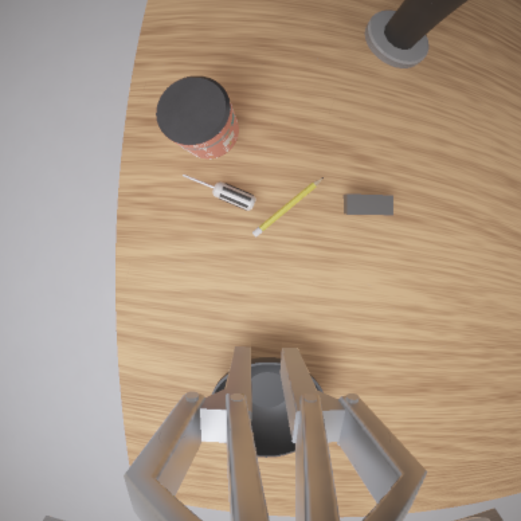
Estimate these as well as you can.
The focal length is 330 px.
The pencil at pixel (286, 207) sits 28.1cm from the gripper's fingertips.
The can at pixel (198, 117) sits 24.0cm from the gripper's fingertips.
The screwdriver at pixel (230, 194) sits 27.5cm from the gripper's fingertips.
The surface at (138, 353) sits 36.3cm from the gripper's fingertips.
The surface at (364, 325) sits 32.4cm from the gripper's fingertips.
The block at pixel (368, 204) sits 29.9cm from the gripper's fingertips.
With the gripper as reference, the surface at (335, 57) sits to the right.
